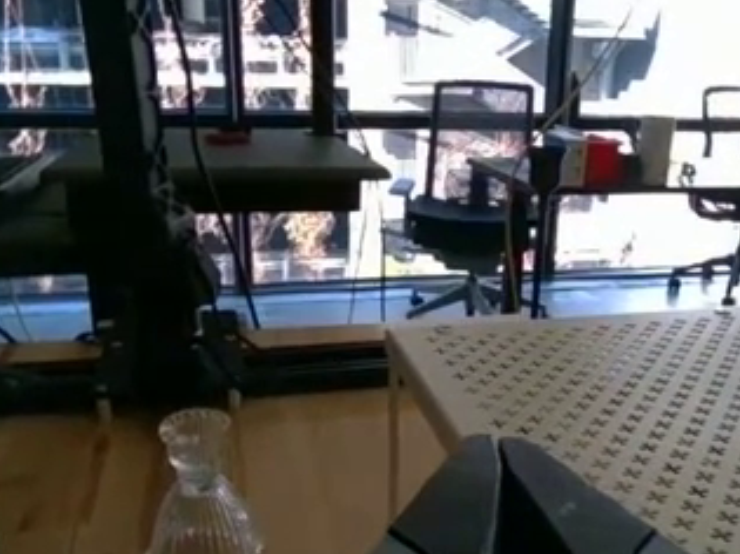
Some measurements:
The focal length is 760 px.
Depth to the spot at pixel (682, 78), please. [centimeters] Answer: Approx. 369.2 cm
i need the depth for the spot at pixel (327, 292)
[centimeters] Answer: Approx. 367.7 cm
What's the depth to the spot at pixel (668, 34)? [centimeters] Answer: Approx. 364.1 cm
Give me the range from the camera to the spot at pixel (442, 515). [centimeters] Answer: Approx. 7.6 cm
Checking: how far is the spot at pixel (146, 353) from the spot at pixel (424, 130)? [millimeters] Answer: Approx. 3058 mm
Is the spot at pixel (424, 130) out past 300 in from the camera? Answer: No
